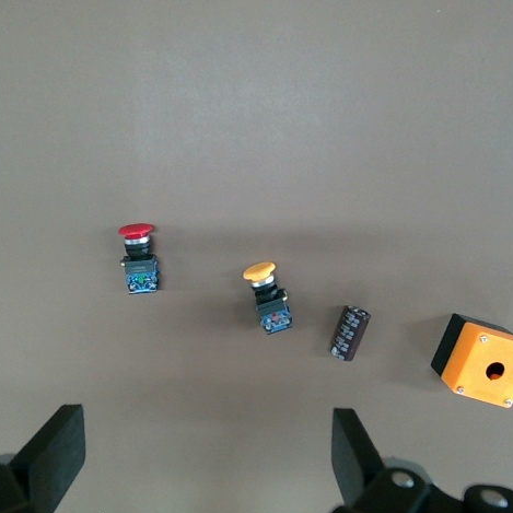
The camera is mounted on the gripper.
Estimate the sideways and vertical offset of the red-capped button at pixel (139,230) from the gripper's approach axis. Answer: Move the gripper 10.0 centimetres to the left and 6.1 centimetres up.
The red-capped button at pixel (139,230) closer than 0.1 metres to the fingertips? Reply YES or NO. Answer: NO
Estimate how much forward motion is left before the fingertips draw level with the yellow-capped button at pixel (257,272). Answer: 32.5 centimetres along the approach axis.
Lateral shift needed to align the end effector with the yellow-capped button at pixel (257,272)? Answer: 3.4 centimetres to the right.
